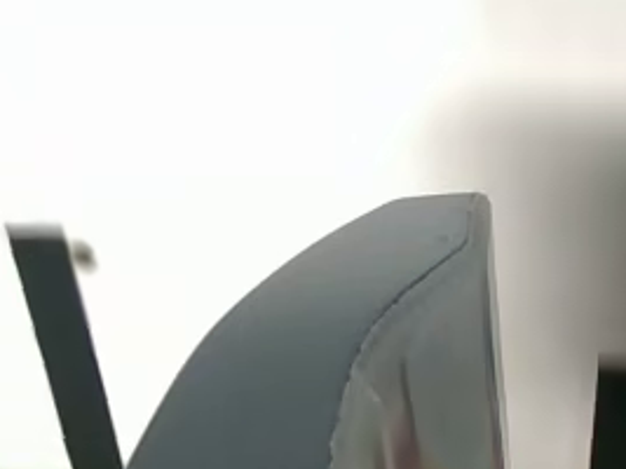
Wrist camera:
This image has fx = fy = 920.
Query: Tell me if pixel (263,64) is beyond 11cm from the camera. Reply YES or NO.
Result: YES
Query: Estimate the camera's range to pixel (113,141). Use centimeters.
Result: 29.2cm
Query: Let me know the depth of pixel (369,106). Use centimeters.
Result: 26.8cm
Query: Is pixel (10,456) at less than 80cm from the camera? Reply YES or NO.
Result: YES
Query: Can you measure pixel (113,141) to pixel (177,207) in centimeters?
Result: 2.7cm
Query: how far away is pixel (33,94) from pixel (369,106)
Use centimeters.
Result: 10.0cm
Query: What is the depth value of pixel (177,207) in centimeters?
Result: 29.6cm
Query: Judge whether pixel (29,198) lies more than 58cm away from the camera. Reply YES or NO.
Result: NO
